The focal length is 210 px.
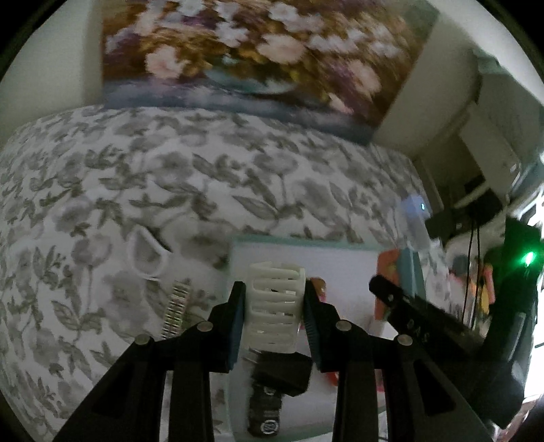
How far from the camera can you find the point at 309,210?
28.9 centimetres

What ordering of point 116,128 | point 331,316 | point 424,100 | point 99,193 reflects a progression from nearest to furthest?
point 331,316
point 99,193
point 116,128
point 424,100

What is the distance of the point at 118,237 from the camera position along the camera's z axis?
20.4 cm

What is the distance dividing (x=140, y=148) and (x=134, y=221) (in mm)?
131

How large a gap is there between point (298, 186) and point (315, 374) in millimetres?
253

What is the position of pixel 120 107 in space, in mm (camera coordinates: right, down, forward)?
(-308, -259, 286)

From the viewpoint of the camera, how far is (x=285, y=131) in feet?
1.155

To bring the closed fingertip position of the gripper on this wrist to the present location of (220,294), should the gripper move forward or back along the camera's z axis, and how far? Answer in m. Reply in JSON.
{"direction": "forward", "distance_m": 0.084}

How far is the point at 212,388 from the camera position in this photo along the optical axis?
0.552 ft

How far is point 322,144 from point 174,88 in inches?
11.88

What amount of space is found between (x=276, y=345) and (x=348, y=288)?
0.577 feet

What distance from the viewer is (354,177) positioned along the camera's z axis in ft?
1.138

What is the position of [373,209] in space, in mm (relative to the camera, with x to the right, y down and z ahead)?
(176, -41, 327)

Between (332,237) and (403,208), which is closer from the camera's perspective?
(332,237)

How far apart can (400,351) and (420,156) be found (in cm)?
65.0

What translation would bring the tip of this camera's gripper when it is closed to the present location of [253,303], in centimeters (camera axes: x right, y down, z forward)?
(-0.9, 0.2, -2.3)

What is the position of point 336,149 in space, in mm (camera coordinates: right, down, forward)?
(126, -162, 369)

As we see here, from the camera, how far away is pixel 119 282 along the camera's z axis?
0.185 meters

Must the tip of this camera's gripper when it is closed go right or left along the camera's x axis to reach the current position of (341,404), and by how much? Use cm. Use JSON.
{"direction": "right", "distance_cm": 2.1}

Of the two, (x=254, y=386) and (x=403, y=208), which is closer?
(x=254, y=386)

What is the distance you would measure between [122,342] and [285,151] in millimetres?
352

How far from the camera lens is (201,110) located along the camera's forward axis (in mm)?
326

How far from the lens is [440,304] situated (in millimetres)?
290

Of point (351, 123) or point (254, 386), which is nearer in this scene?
point (254, 386)

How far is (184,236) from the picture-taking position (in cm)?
22.7

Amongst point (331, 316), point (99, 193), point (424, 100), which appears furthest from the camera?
point (424, 100)

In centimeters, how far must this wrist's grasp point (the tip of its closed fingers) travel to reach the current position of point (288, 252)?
11.8
